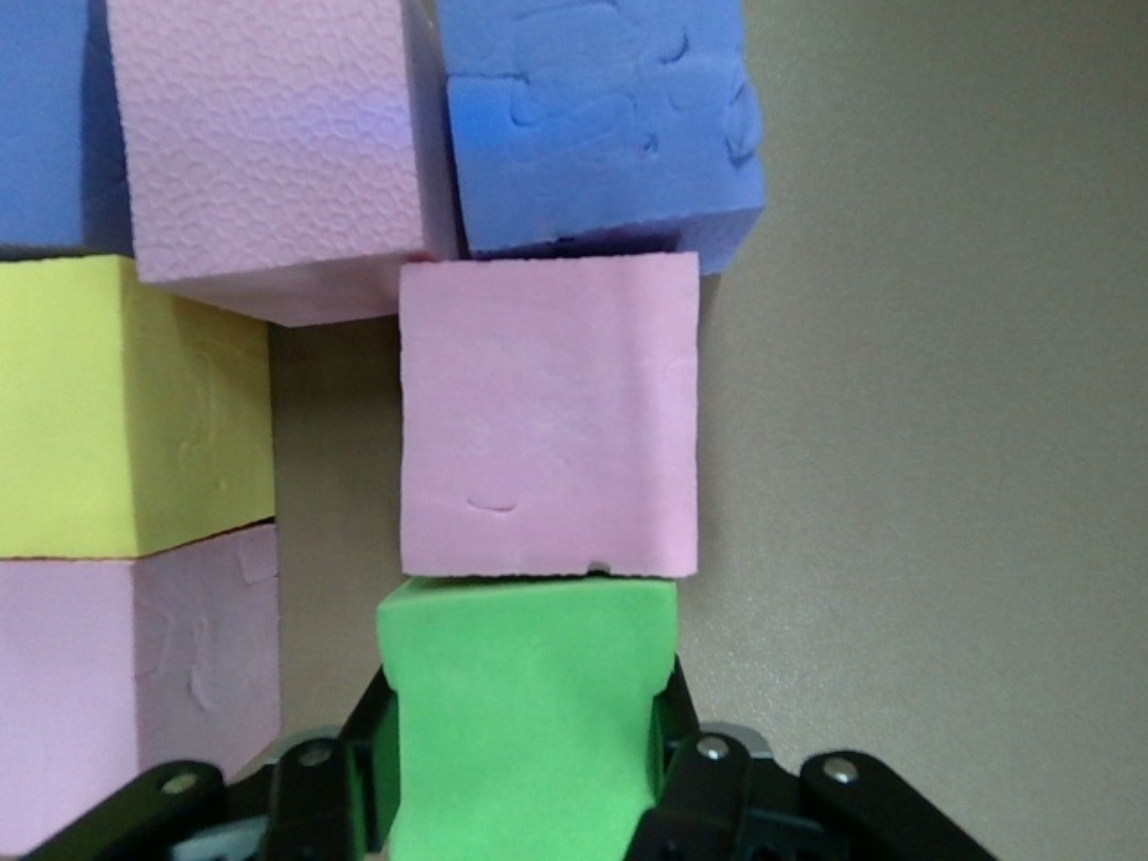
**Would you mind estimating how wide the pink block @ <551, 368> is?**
approx. 5.8 cm

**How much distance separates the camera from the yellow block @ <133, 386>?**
approx. 14.7 cm

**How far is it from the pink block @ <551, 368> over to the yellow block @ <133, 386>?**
approx. 9.0 cm

